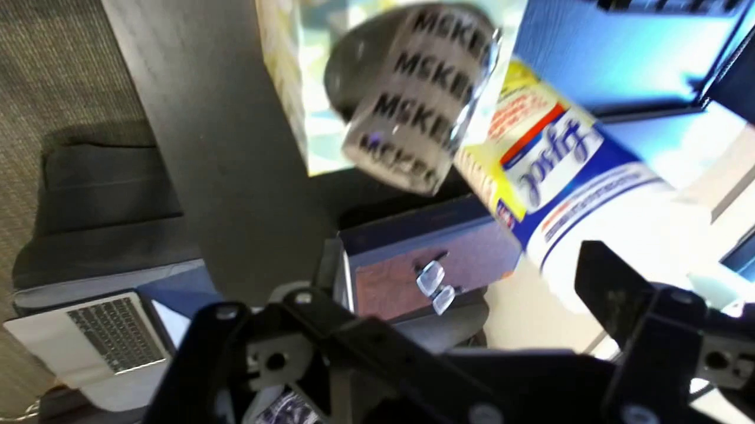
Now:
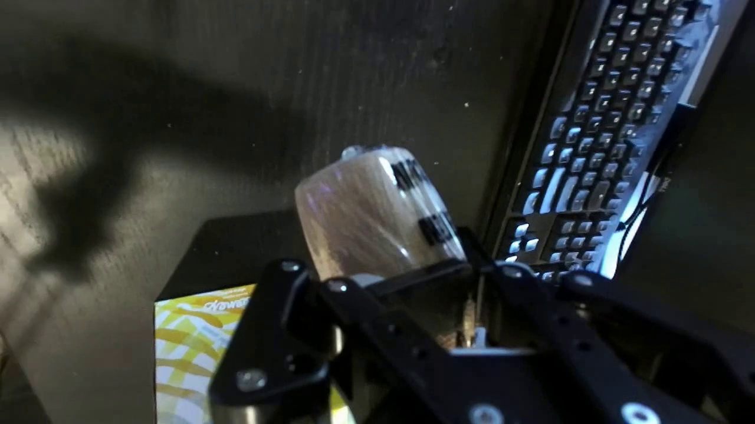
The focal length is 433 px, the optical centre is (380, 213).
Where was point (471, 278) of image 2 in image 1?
on the gripper
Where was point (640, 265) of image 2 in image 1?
out of view
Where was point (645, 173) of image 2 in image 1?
out of view
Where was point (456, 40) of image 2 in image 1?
out of view
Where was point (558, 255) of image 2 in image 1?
out of view
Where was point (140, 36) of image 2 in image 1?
out of view
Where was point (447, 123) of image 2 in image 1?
out of view
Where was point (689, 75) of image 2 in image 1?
out of view
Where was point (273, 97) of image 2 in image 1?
out of view
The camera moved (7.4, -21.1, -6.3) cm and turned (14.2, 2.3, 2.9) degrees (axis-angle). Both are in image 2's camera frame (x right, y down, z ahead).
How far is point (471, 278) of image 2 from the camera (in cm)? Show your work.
Match in image 1: it moves with the camera, so can't triangulate
Depth ≈ 13.2 cm
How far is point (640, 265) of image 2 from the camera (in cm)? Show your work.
Match in image 1: out of view, so can't triangulate
Depth ≈ 35.5 cm
